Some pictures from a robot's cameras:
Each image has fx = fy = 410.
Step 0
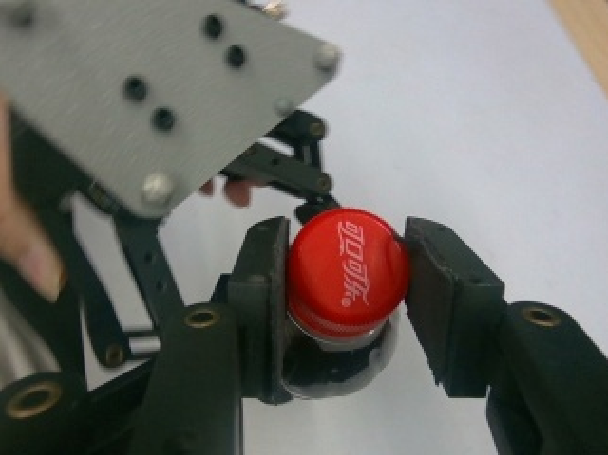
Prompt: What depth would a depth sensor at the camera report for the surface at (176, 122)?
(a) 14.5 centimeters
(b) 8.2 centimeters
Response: b

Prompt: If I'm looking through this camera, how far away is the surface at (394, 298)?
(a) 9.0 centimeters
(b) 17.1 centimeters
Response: a

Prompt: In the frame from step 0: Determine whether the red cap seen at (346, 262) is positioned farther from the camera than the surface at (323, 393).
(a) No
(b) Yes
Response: a

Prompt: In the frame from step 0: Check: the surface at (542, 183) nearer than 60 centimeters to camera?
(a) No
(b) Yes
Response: b

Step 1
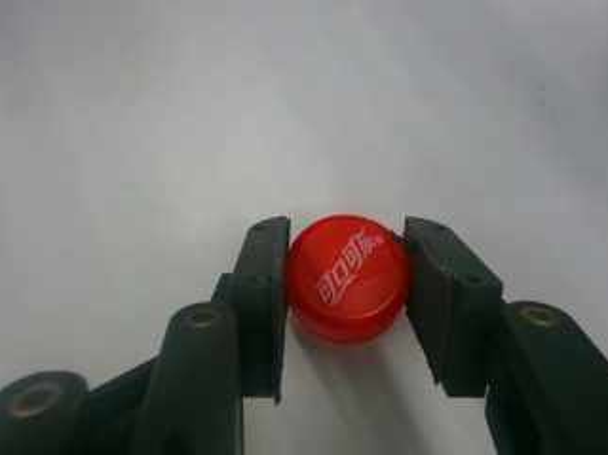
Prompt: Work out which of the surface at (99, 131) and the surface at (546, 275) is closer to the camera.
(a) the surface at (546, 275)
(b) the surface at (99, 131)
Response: a

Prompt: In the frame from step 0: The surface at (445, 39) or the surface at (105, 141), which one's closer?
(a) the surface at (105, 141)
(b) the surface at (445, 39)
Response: a

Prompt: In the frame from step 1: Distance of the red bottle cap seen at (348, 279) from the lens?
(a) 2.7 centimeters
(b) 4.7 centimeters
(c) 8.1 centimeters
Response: c

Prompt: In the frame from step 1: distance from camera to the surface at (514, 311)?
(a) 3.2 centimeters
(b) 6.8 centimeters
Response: b

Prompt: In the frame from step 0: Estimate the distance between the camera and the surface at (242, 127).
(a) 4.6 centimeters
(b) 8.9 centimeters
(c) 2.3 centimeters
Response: b

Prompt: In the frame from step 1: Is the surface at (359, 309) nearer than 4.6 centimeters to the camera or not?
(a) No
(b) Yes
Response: a

